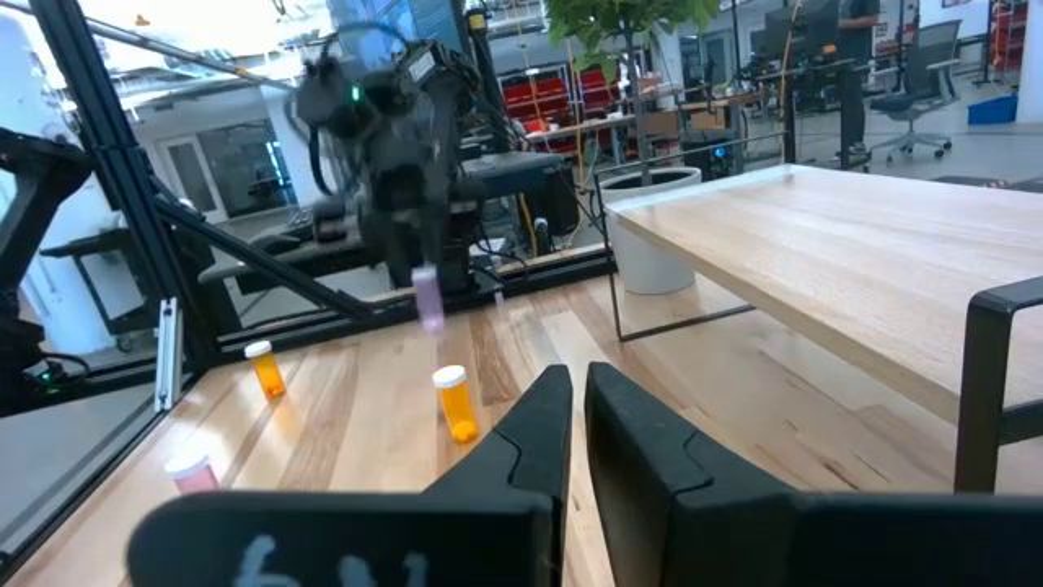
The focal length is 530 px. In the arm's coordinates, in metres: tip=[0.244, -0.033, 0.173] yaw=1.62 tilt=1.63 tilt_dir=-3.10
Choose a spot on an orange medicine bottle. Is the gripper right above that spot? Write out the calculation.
Orange medicine bottle: at (450, 375)
Spot straight below the gripper: below the picture
Offset right in the picture ≈ -0.099 m
Offset up in the picture ≈ 0.289 m
Picture right, in the arm's axes = (cos(yaw), sin(yaw)) = (cos(1.62), sin(1.62)) = (-0.049, 0.999)
Picture up, in the arm's axes = (-sin(yaw), cos(yaw)) = (-0.999, -0.049)
Move = offset right · picture right + offset up · picture up = -0.099 · (-0.049, 0.999) + 0.289 · (-0.999, -0.049) = (-0.284, -0.113) m
New position = tip + move = (0.244, -0.033) + (-0.284, -0.113) = (-0.040, -0.146) m
Length of the move = √((-0.284)² + (-0.113)²) = 0.306 m
Lined up (within 0.02 m)? 0.306 ≥ 0.02, so no
